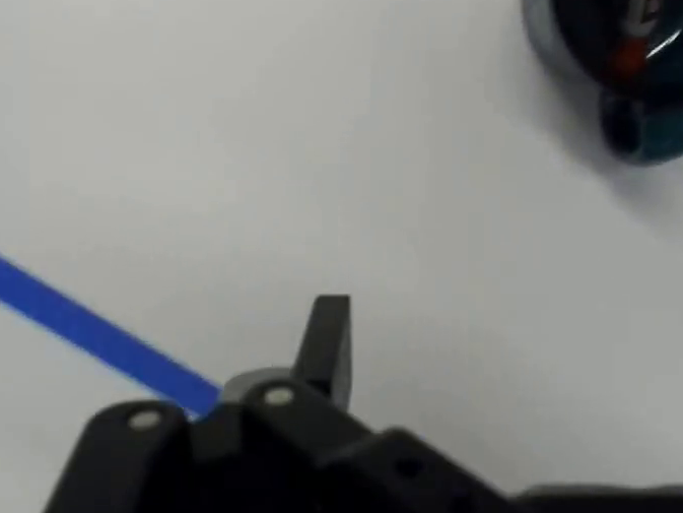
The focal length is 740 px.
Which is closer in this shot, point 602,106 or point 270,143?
point 602,106

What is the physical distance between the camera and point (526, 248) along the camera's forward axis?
1.334 ft

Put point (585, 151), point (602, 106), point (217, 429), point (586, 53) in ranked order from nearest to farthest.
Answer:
point (217, 429)
point (586, 53)
point (602, 106)
point (585, 151)

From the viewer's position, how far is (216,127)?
0.400 metres

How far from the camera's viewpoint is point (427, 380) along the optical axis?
0.427 m

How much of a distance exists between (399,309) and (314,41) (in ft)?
0.499

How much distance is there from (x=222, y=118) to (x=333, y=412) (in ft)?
1.011

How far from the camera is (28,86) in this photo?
15.74 inches

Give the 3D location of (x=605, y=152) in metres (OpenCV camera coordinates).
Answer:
(0.143, -0.056, 0.391)

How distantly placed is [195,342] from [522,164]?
207 millimetres

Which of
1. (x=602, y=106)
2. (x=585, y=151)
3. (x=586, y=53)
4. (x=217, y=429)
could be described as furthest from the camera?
(x=585, y=151)

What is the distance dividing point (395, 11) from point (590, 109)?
115mm

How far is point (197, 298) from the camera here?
1.384ft

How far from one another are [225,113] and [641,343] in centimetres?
26.6

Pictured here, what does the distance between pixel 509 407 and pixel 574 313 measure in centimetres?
6.7

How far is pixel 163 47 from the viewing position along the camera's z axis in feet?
1.285

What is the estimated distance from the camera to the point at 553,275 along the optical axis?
0.410 m

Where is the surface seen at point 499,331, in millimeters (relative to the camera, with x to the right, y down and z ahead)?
(90, 43, 418)

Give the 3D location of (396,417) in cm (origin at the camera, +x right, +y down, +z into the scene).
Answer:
(3.2, 9.3, 43.2)

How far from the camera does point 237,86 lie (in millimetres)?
395

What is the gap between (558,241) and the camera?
405 mm

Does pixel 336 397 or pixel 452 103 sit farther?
pixel 452 103
